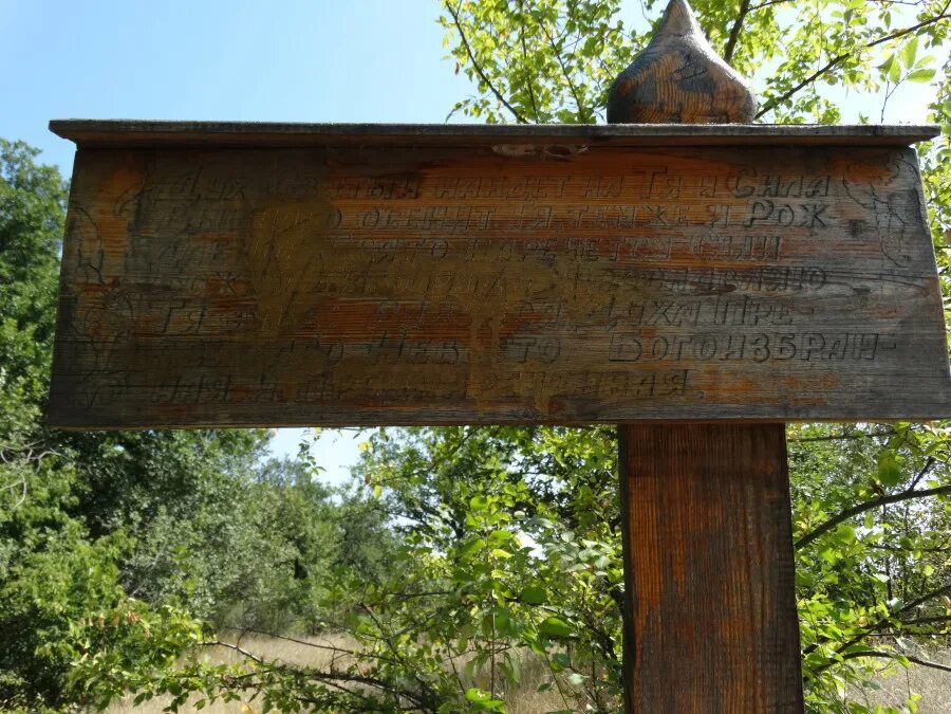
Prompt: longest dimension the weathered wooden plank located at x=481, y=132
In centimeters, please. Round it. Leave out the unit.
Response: 85

